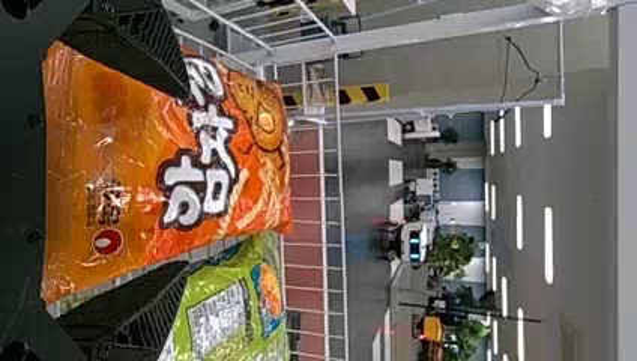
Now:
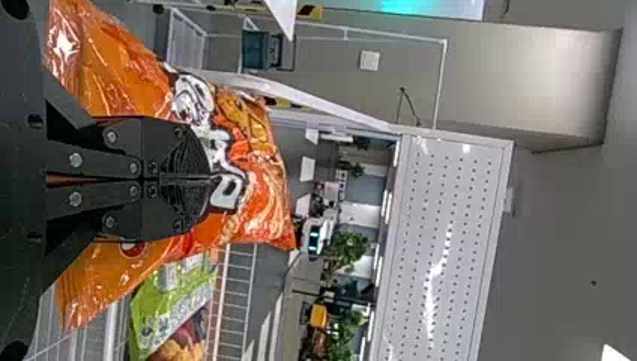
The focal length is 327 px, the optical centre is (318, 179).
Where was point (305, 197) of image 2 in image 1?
[398, 202]
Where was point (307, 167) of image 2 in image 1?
[395, 171]
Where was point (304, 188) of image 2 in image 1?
[394, 193]
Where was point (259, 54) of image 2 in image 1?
hidden
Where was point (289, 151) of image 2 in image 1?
[371, 155]
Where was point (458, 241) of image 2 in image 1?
out of view
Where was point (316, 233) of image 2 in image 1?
[416, 239]
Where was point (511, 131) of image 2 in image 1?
out of view
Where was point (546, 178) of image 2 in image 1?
out of view
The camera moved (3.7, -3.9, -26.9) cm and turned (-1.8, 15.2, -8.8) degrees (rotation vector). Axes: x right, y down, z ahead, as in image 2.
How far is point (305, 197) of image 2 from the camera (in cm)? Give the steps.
Same point in image 1: (398, 202)
Lens distortion: small
With the camera's turn undone = (398, 202) rotated by (1.8, -15.2, 8.8) degrees = (306, 196)
Shift in x = 306 − 305 = 1 px, too small to triangulate
Depth by eye ≈ 753.1 cm
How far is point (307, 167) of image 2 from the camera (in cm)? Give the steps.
Same point in image 1: (395, 171)
Lens distortion: small
With the camera's turn undone = (395, 171) rotated by (1.8, -15.2, 8.8) degrees = (308, 166)
Shift in x = 308 − 307 = 1 px, too small to triangulate
Depth by eye ≈ 763.0 cm
